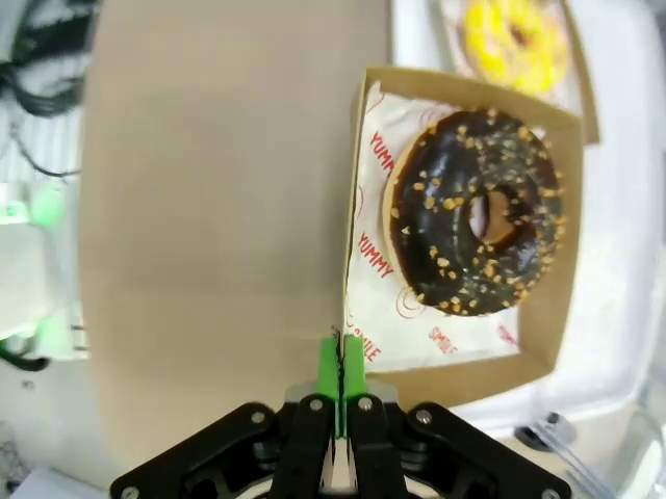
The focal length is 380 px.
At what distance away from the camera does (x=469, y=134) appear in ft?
0.450

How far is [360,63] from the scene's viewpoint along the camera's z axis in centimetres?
26.0

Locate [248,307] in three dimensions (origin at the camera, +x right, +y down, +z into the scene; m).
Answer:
(-0.065, 0.037, 0.283)

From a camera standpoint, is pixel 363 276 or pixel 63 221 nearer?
pixel 363 276

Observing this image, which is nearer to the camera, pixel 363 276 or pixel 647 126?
pixel 363 276

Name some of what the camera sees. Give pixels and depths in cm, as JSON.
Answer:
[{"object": "brown cardboard tray", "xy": [458, 373], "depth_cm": 19.1}]

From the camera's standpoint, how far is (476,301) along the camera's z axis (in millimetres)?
152

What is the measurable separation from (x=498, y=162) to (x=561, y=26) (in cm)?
23.2

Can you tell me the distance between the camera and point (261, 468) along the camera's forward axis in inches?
3.90

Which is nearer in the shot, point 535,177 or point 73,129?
point 535,177

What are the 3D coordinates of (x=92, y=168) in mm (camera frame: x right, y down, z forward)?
(-196, -73, 257)

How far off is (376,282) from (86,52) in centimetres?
47.2

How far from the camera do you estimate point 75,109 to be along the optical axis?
379 mm

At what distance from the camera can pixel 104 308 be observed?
27.5 cm

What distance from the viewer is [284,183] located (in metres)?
0.271

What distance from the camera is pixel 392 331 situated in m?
0.185

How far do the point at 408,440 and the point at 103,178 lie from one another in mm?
287

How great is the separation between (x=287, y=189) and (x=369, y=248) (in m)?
0.121
